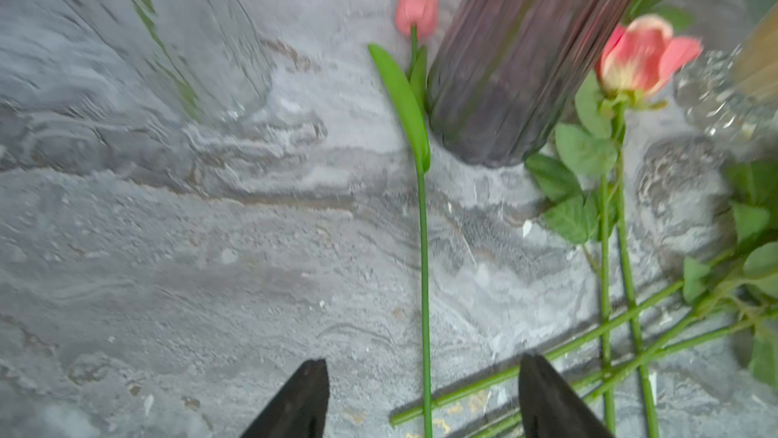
In which lateral direction, left or right, does the purple vase @ (546, 36) sit relative to the gripper?
[a] right
[b] left
Answer: [a]
distance camera the purple vase @ (546, 36)
[a] 6.2 inches
[b] 10.8 inches
Answer: [a]
